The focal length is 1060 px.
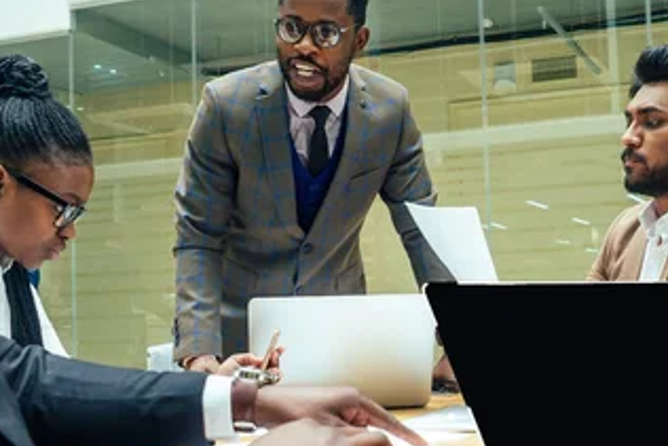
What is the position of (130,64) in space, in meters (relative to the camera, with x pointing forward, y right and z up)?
(7.77, -1.49, 1.16)

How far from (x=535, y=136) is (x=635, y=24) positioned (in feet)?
2.86

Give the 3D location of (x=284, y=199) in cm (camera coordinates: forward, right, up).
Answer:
(271, -13, 6)

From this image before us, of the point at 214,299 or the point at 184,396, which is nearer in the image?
the point at 184,396

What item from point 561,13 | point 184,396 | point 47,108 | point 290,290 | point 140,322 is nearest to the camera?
point 184,396

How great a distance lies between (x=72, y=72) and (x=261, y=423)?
680 cm

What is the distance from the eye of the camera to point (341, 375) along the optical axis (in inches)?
74.0

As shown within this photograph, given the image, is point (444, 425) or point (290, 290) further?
point (290, 290)

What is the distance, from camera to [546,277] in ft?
19.4

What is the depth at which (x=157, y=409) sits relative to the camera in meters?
1.43

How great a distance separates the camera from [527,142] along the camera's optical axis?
21.0ft

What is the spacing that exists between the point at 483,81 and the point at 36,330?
4.65 metres

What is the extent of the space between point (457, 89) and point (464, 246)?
4627 millimetres

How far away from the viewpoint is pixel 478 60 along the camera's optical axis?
6.55 metres

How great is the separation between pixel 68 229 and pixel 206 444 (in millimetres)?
978

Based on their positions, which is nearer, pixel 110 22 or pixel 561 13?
pixel 561 13

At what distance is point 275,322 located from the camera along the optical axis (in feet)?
6.14

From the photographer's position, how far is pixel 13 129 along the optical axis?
7.19 feet

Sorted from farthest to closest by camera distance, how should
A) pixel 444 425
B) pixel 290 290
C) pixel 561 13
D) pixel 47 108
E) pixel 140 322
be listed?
pixel 140 322
pixel 561 13
pixel 290 290
pixel 47 108
pixel 444 425

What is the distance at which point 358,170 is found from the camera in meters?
2.75

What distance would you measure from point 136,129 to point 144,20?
806 mm

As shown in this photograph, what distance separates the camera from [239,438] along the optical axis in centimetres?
158

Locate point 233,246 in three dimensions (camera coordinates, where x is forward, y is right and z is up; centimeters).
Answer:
(278, -26, -6)
